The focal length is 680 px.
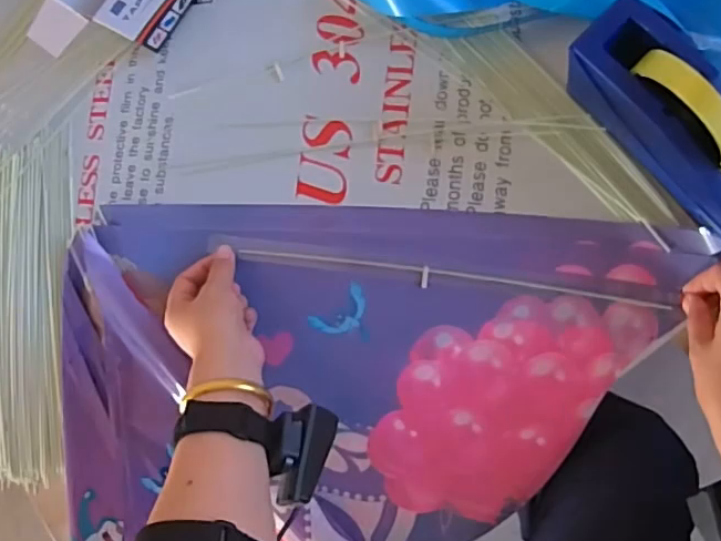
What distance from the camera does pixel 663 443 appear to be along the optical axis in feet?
1.673

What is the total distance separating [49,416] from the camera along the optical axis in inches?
25.65

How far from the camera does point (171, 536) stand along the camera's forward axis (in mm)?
359

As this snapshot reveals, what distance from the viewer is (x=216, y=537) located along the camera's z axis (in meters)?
0.360

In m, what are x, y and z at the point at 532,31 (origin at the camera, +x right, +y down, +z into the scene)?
(0.140, -0.196, 0.520)

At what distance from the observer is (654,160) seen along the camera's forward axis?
0.456 meters

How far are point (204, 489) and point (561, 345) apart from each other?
28.3 cm

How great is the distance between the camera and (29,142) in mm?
672

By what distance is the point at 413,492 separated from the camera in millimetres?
533

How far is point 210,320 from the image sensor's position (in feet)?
1.647

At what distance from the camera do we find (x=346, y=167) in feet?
1.852

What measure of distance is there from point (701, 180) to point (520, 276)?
0.160 m

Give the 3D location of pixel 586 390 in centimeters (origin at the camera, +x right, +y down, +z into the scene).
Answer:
(17.2, 8.7, 49.4)

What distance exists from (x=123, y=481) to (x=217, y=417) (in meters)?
0.230

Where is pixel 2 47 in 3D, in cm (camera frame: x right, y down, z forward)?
(-43.1, -28.8, 72.7)

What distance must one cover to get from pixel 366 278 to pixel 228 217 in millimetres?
138
